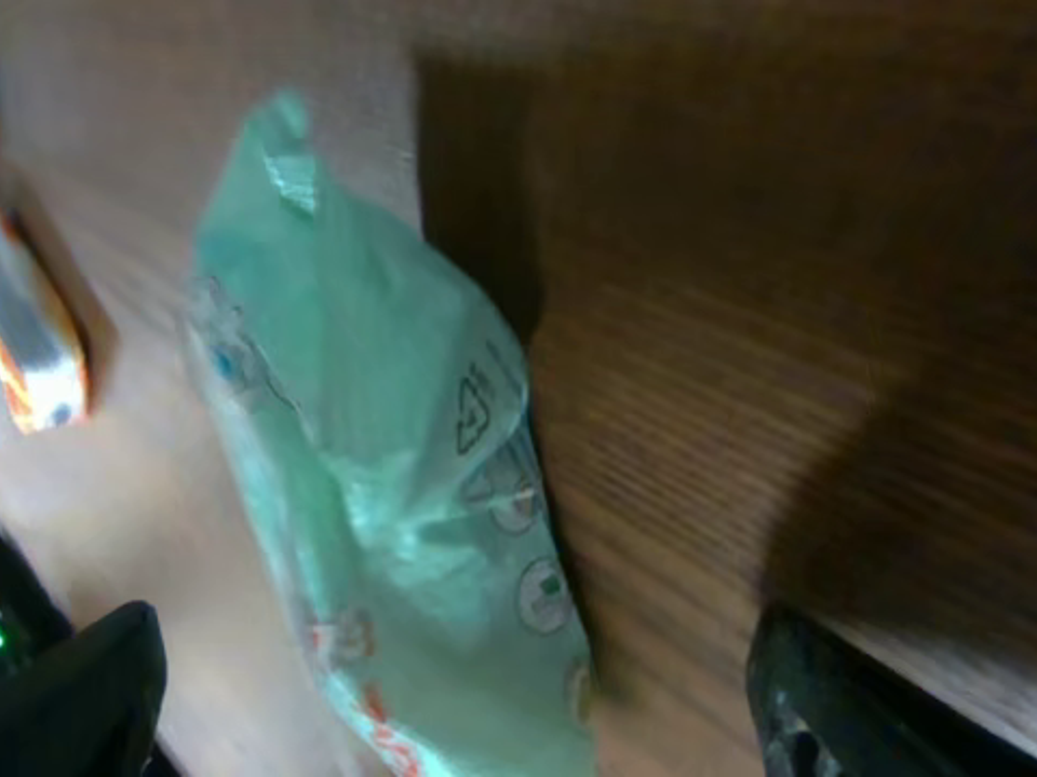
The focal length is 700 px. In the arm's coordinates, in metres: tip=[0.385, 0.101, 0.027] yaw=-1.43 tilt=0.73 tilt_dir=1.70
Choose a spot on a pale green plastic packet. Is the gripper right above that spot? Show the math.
Pale green plastic packet: at (357, 355)
Going straight down, the gripper lands at: (588, 525)
Error right in the picture: about -0.020 m
Error up in the picture: about 0.035 m
Picture right, in the arm's axes = (cos(yaw), sin(yaw)) = (cos(-1.43), sin(-1.43)) = (0.140, -0.990)
Picture up, in the arm's axes = (-sin(yaw), cos(yaw)) = (0.990, 0.140)
Move = error right * picture right + error up * picture up = -0.020 * (0.140, -0.990) + 0.035 * (0.990, 0.140) = (0.032, 0.025) m
Goal = tip + move = (0.385, 0.101) + (0.032, 0.025) = (0.417, 0.126) m
Length of the move = sqrt(0.032^2 + 0.025^2) = 0.041 m
Lined up (within 0.02 m)? 0.041 >= 0.02, so no
